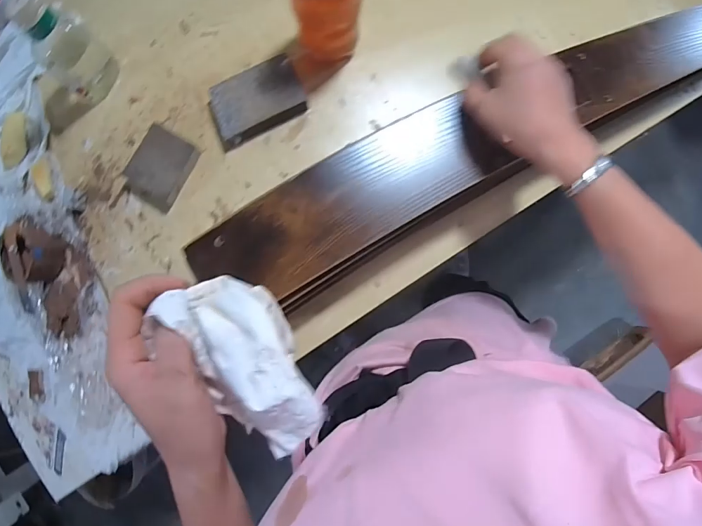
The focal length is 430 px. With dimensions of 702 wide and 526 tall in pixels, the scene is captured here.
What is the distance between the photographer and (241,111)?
436 millimetres

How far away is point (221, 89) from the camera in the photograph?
44.0 centimetres

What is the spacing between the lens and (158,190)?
438mm

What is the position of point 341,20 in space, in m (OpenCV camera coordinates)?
(-0.021, -0.234, 0.375)

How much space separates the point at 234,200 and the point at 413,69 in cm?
25.0

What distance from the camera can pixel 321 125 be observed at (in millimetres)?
465

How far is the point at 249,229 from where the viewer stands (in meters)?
0.368

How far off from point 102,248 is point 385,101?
0.369 m

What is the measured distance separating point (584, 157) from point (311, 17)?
0.921 ft

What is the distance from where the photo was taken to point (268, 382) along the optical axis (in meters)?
0.215

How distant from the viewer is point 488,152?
15.10 inches

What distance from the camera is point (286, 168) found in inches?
18.18

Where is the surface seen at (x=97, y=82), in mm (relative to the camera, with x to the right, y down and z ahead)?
(-330, -216, 438)

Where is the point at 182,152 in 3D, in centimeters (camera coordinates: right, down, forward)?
(-18.8, -11.7, 43.6)

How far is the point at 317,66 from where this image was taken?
456 millimetres
